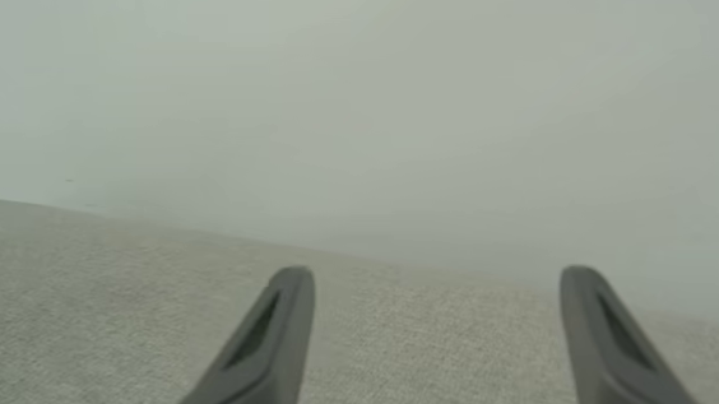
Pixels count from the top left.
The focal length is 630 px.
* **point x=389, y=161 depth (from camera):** 559 mm
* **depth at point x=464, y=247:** 551 mm
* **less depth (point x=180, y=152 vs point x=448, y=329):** point x=448, y=329
